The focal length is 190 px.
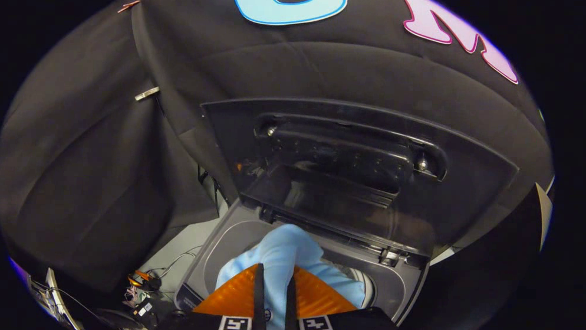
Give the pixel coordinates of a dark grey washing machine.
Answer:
(407, 293)

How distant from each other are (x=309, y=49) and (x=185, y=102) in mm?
560

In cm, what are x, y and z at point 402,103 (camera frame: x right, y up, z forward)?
(26.2, 17.5, 38.6)

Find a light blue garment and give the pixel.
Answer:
[286, 251]

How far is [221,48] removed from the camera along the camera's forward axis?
45.2cm

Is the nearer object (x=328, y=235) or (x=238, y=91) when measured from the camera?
(x=328, y=235)

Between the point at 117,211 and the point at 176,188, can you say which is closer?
the point at 117,211

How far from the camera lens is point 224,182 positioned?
1024 millimetres

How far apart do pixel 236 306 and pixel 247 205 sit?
0.29 meters

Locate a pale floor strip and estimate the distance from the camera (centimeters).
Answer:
(177, 251), 88.0 centimeters

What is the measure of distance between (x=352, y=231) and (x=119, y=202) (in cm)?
95.3

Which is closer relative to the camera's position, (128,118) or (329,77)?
(329,77)

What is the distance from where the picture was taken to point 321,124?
0.564ft

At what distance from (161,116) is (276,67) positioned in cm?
57.5

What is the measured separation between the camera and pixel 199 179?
100.6cm

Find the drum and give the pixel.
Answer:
(369, 281)

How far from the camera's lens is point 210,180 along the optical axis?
1.16 metres

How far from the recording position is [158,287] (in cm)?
68.5

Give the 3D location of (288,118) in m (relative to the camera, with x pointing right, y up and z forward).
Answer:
(-0.004, 0.052, 0.185)

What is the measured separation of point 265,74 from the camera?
1.589 ft

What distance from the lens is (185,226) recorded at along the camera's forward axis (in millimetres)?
1009
